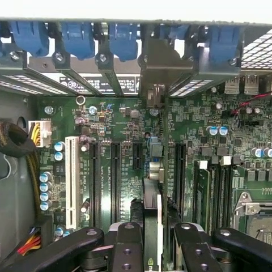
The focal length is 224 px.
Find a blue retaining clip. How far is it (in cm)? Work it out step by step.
Location: (78, 37)
Opposite edges: (63, 42), (93, 37)
Apparent size = sqrt((93 - 63)^2 + (42 - 37)^2) = 30 px
True size ≈ 1.2 cm
Depth = focal length * true size / apparent size = 224 * 1.2 / 30 = 9.0 cm
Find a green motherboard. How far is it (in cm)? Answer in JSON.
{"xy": [113, 113], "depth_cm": 21.3}
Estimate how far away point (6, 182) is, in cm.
17.4
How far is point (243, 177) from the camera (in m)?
0.220
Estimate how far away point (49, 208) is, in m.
0.215
